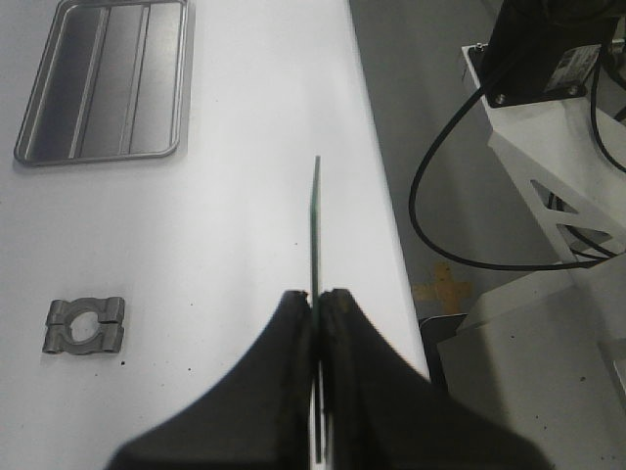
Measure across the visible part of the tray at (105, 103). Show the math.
Real size ≈ 14.7 cm
Edges: (35, 82), (183, 82)
Size in pixels = 183 - 35 = 148 px
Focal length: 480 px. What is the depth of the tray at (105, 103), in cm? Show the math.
Depth = focal length × real size / size in pixels = 480 × 14.7 / 148 = 47.7 cm
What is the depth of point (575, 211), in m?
0.464
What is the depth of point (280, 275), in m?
0.376
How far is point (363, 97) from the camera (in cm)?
47.4
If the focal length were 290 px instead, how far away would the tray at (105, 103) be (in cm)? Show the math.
Depth = focal length × real size / size in pixels = 290 × 14.7 / 148 = 28.8 cm
